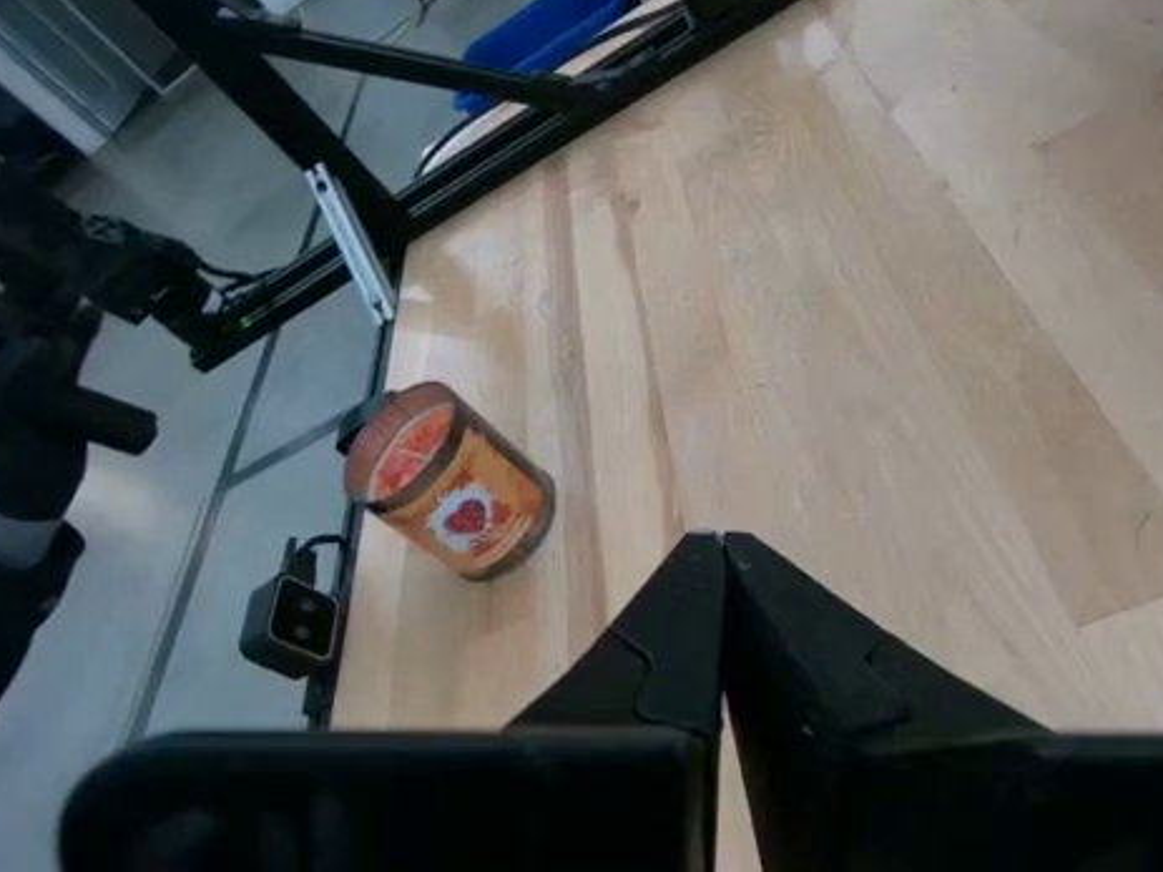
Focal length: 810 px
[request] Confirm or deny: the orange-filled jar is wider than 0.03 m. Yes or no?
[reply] yes
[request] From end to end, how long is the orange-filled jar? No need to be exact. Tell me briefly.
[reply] Approximately 0.11 m.
